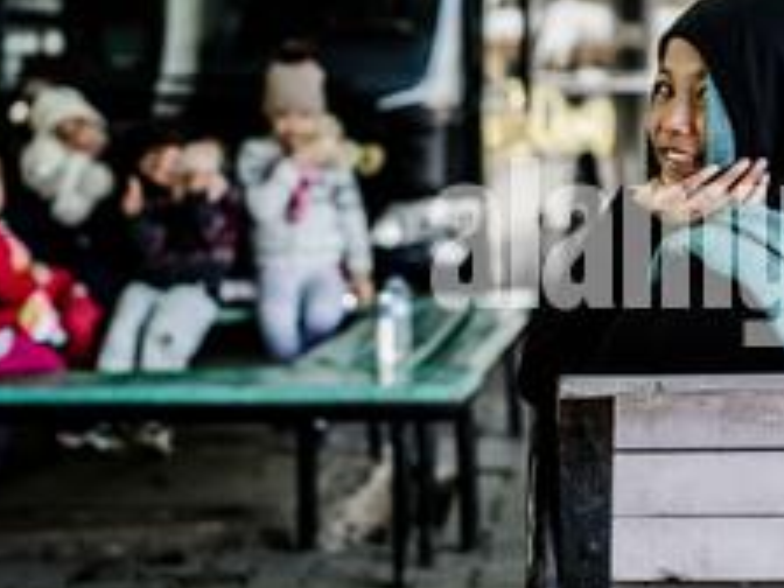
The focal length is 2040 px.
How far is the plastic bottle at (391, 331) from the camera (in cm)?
668.0
